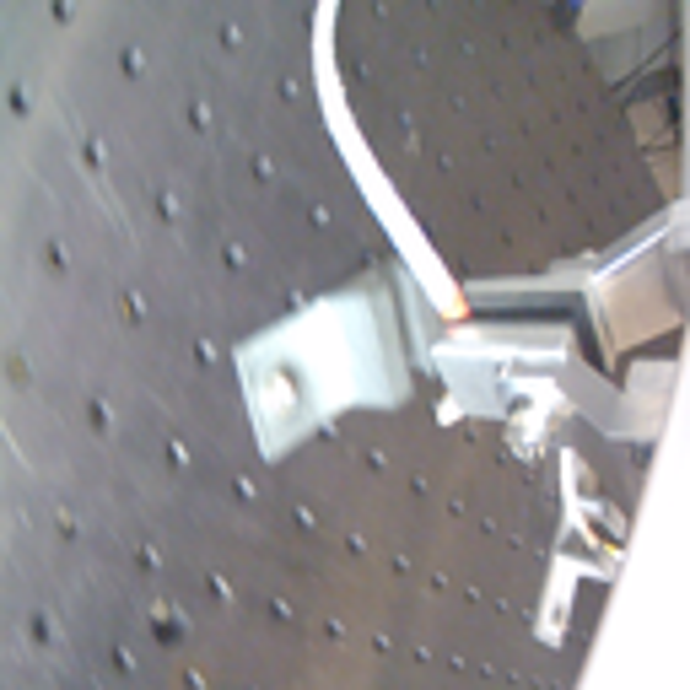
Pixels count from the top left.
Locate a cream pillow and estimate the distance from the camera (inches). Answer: I can't answer that: there isn't a cream pillow in the photo.
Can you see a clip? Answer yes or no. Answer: yes
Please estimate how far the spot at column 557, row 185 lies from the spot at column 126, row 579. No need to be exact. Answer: 10 inches
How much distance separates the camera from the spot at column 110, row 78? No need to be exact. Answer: 6 inches
